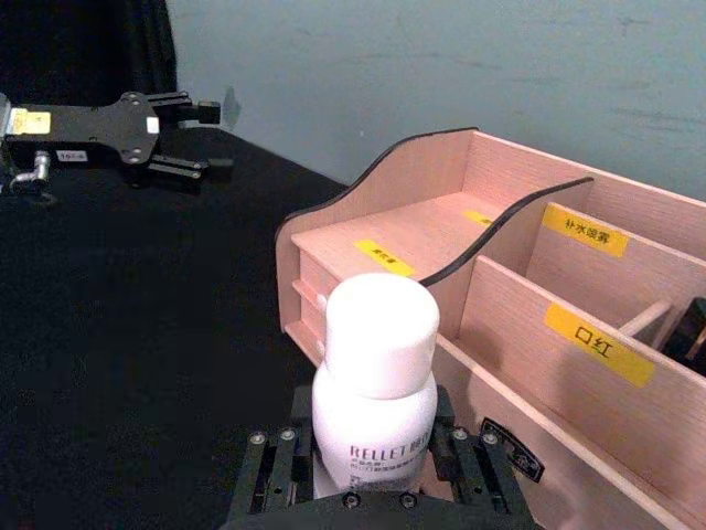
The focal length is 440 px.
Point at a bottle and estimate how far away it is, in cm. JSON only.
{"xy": [373, 392], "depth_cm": 12.1}
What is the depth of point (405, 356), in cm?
11.5
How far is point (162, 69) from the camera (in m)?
0.869
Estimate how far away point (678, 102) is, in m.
0.311
